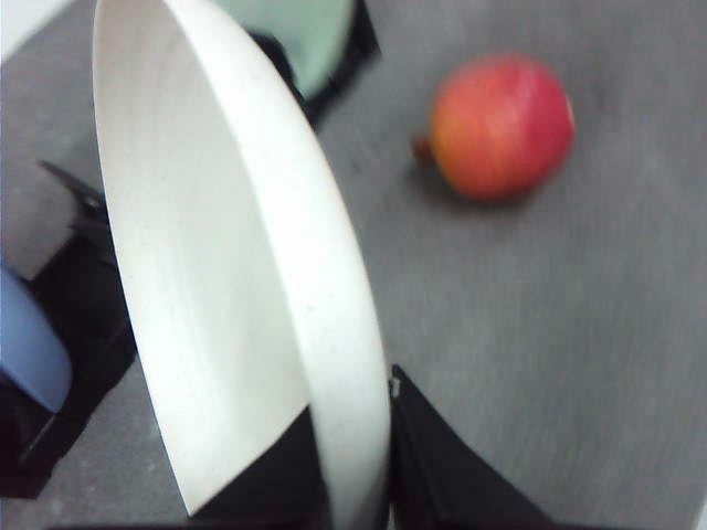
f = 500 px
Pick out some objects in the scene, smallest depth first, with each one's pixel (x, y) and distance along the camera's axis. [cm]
1. blue plastic object: [32, 357], 25.1 cm
2. red pomegranate: [500, 125], 26.6 cm
3. light green object: [313, 34], 35.2 cm

